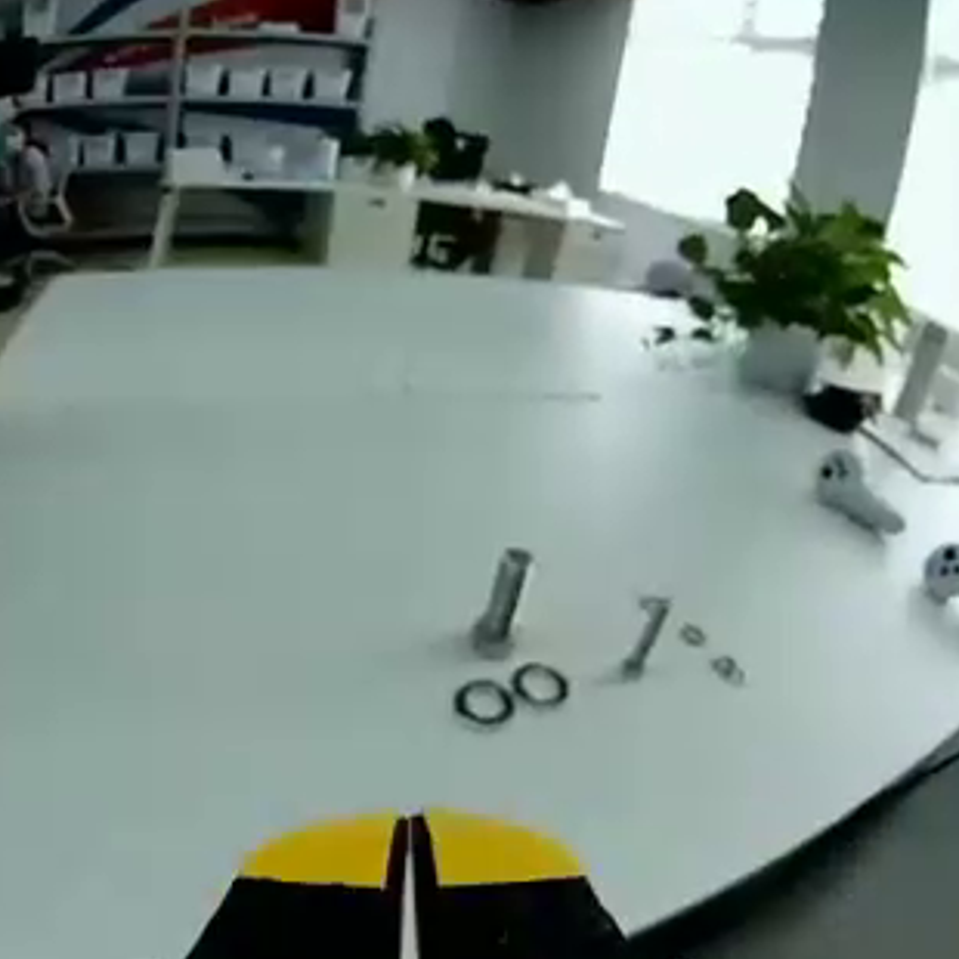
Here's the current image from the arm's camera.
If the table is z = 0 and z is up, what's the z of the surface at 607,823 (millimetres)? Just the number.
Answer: 0
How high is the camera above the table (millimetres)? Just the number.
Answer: 281
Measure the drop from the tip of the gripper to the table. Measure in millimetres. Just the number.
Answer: 170
